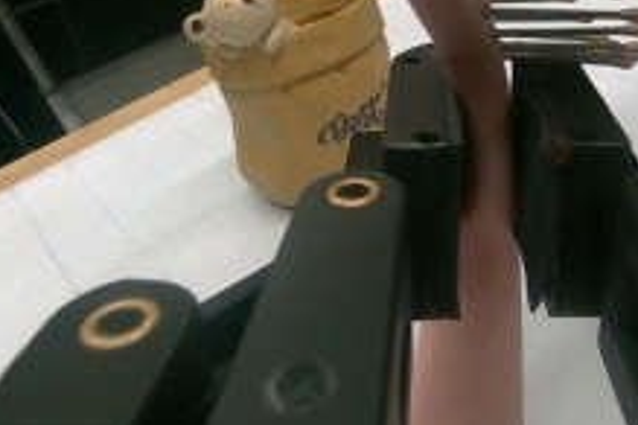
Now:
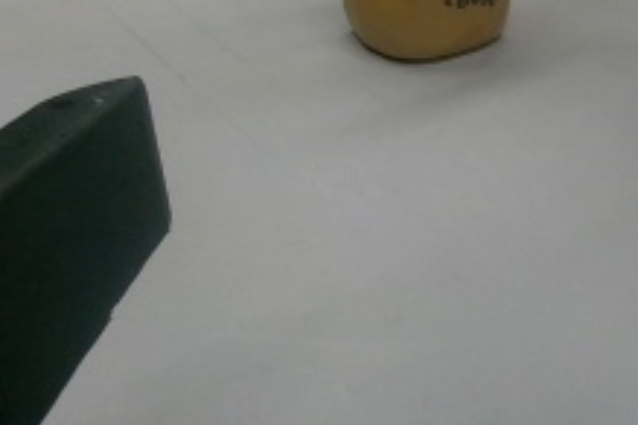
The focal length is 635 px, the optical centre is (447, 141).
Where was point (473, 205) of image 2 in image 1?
hidden
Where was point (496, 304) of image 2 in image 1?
out of view
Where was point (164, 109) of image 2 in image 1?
hidden
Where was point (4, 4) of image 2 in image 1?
out of view
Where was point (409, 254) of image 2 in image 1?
out of view
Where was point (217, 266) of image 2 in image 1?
out of view
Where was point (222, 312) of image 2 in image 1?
out of view
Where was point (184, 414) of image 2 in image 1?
out of view
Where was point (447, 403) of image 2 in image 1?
out of view
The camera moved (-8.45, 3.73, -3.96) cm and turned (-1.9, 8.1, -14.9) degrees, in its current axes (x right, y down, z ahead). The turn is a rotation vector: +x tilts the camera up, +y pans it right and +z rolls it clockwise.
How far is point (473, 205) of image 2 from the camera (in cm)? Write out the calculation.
Same point in image 1: hidden, so can't triangulate
Depth by eye ≈ 22.1 cm
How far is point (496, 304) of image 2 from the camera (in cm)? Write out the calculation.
Same point in image 1: out of view, so can't triangulate
Depth by eye ≈ 18.3 cm
